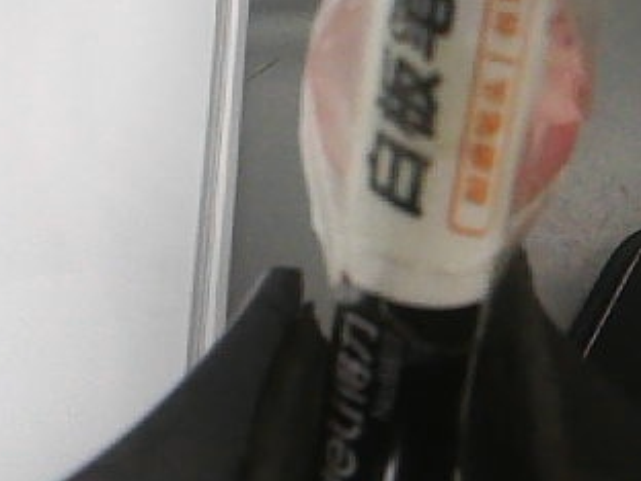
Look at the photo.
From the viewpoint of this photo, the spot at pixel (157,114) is 411 millimetres away.
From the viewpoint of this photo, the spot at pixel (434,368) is 101 millimetres away.
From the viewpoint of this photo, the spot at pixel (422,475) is 108 millimetres away.
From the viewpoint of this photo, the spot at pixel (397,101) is 91 millimetres away.
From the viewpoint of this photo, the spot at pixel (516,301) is 105 millimetres away.
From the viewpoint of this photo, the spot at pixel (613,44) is 1157 millimetres away.
